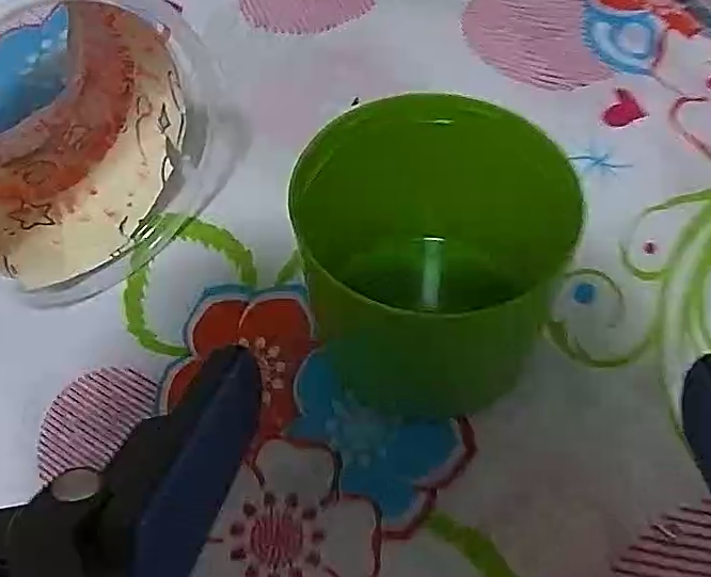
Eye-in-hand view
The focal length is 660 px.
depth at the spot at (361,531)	126 millimeters.
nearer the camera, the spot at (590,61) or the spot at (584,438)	The spot at (584,438).
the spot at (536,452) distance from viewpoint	132 millimeters.
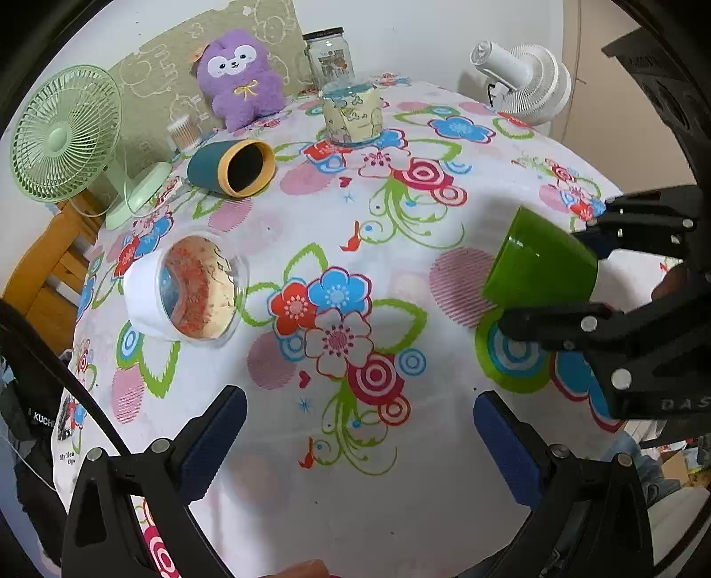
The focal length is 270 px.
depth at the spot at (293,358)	159 millimeters.
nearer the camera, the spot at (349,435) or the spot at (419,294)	The spot at (349,435).
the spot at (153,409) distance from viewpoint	156 millimeters.
